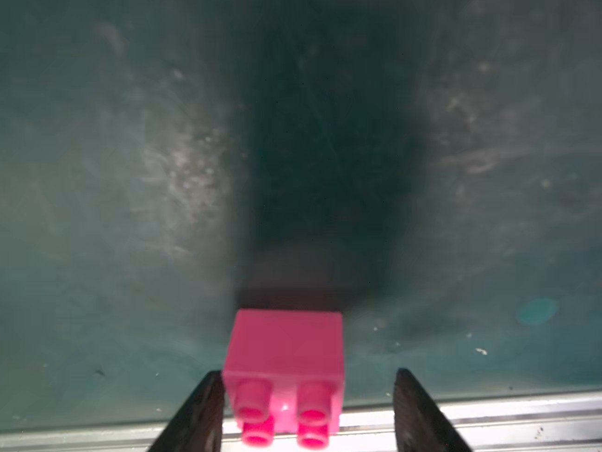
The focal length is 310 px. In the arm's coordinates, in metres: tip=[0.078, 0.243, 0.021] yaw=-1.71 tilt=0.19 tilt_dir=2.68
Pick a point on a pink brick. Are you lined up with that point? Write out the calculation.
Pink brick: at (284, 353)
Spot straight below the gripper: (302, 390)
Gap right in the image ≈ -0.005 m
Gap up in the image ≈ 0.020 m
Image right, in the arm's axes = (cos(yaw), sin(yaw)) = (cos(-1.71), sin(-1.71)) = (-0.139, -0.990)
Image up, in the arm's axes = (-sin(yaw), cos(yaw)) = (0.990, -0.139)
Move = gap right × image right + gap up × image up = -0.005 × (-0.139, -0.990) + 0.020 × (0.990, -0.139) = (0.020, 0.002) m
Target = tip + move = (0.078, 0.243) + (0.020, 0.002) = (0.098, 0.245) m
Distance to move = √(0.020² + 0.002²) = 0.02010 m
Lined up (within 0.02 m)? 0.02010 ≥ 0.02, so no
